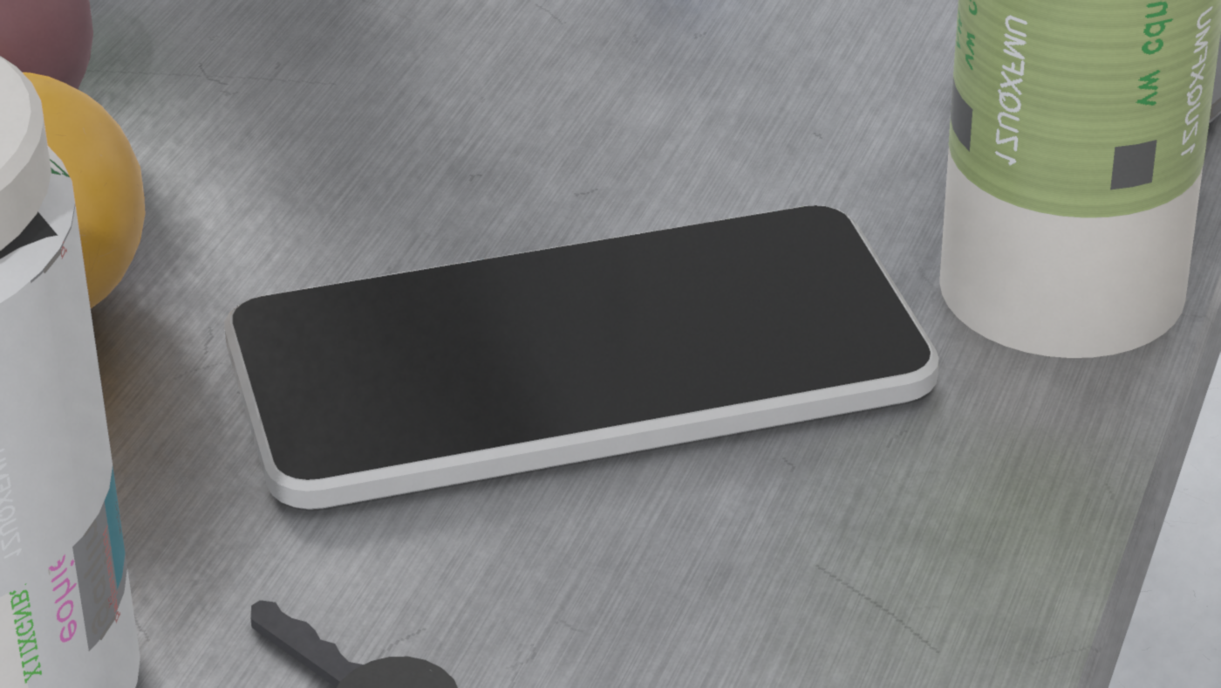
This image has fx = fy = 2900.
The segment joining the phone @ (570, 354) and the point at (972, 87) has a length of 11 centimeters.
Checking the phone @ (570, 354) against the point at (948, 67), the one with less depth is the phone @ (570, 354).
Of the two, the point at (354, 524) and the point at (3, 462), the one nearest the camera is the point at (3, 462).
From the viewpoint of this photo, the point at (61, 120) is 68 centimeters away.
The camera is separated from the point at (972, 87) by 67 centimeters.
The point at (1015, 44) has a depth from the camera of 65 centimeters.
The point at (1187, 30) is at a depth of 64 centimeters.
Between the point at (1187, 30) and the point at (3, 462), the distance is 28 centimeters.
